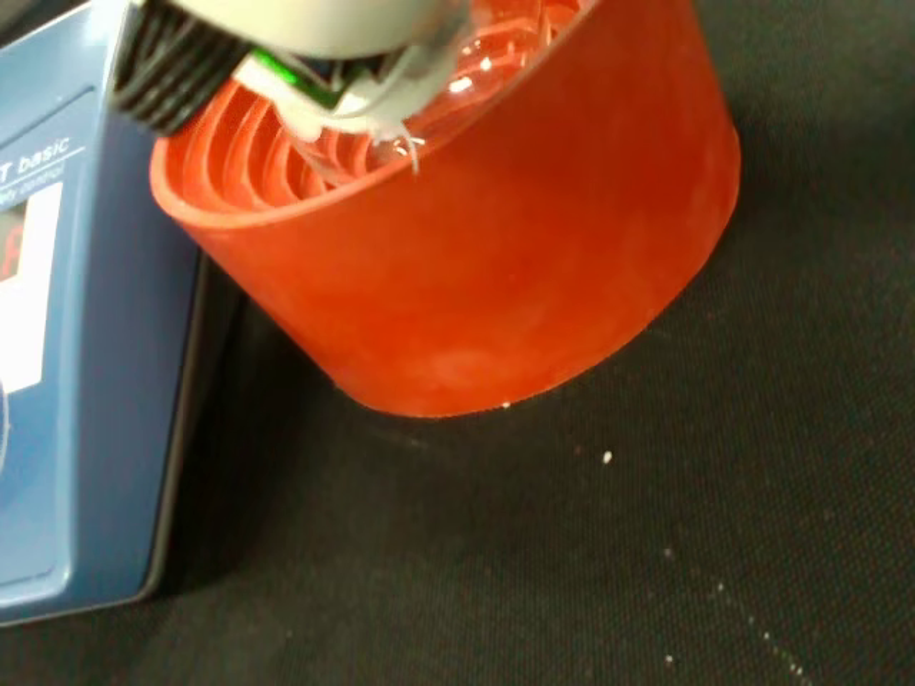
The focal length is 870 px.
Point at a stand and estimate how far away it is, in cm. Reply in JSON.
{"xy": [472, 243], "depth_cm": 12.2}
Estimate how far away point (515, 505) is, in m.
0.13
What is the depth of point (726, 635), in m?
0.10
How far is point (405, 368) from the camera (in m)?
0.14
